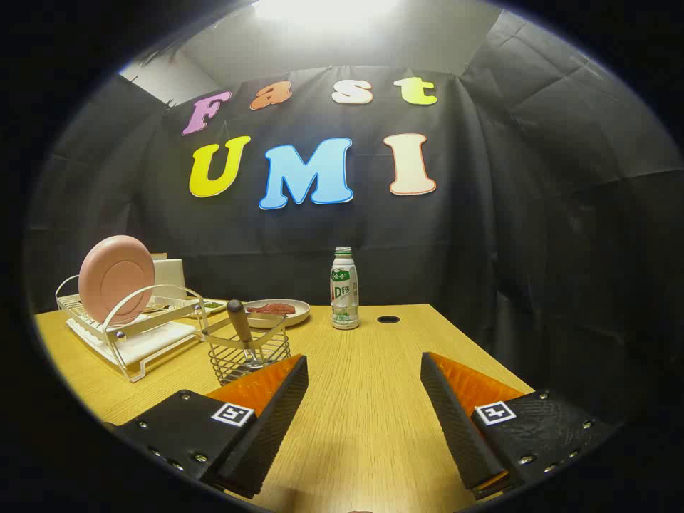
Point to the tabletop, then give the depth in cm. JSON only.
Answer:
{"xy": [362, 399], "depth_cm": 20.0}

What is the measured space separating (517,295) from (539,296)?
3.53 inches

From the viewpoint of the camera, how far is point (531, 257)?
51.0cm

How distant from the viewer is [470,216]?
70.6cm

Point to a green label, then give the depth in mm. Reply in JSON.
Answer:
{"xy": [345, 288], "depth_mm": 478}

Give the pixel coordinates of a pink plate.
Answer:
(115, 278)

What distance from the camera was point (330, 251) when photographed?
0.775 meters

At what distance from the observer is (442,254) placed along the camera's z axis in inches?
28.32

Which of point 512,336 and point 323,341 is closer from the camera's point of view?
point 323,341

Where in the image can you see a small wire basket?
(246, 351)

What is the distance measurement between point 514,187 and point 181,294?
1178mm

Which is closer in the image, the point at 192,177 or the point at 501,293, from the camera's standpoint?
the point at 501,293

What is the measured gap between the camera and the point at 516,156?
1.734ft

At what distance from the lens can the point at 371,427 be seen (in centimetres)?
14.9

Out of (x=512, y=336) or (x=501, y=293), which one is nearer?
(x=512, y=336)

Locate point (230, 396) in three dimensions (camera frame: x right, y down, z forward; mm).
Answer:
(-57, 76, 84)

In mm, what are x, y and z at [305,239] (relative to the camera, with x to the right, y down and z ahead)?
(-126, -66, 790)

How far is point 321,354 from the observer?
1.099 feet

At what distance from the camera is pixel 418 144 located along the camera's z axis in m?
0.747

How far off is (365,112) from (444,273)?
0.799 m

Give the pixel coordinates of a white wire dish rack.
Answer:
[128, 331]

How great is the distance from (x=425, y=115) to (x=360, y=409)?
1.065 metres
